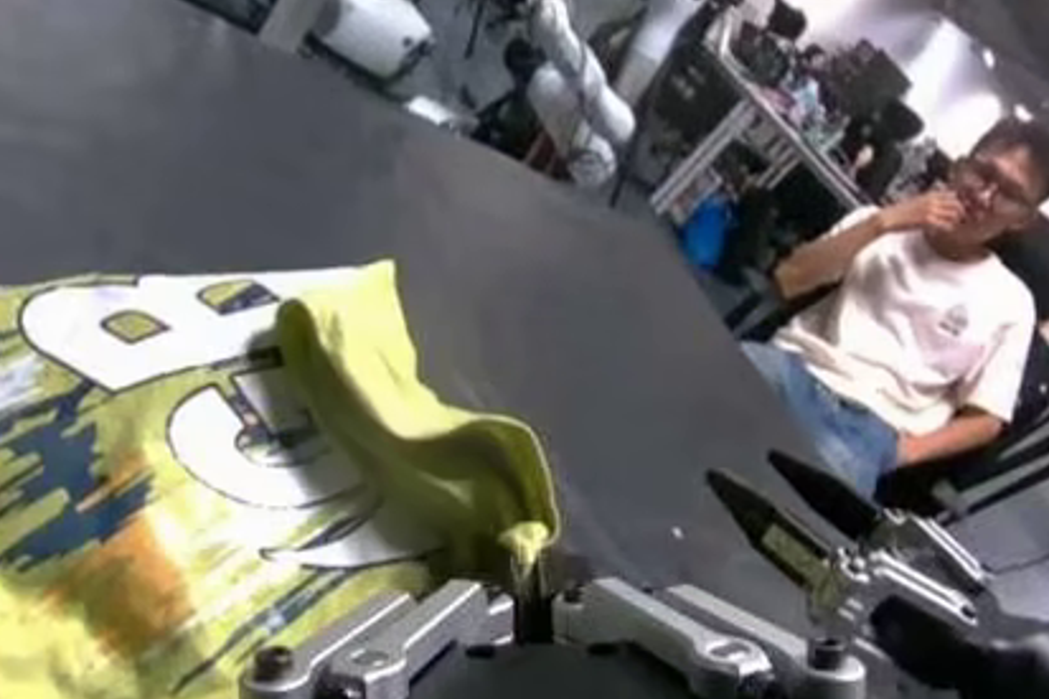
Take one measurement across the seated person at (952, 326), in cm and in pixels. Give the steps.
Real size ≈ 44.5 cm
Opposite edges: (881, 206), (1010, 422)
Size in the image = √((1010 - 881)² + (422 - 206)²) = 252 px
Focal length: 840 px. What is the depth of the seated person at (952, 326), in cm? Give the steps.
Distance from the camera = focal length × real size / size in the image = 840 × 44.5 / 252 = 148.3 cm
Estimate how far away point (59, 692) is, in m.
0.201
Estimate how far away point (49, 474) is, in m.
0.236
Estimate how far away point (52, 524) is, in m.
0.228
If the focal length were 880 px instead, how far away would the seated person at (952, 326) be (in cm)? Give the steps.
Distance from the camera = focal length × real size / size in the image = 880 × 44.5 / 252 = 155.4 cm
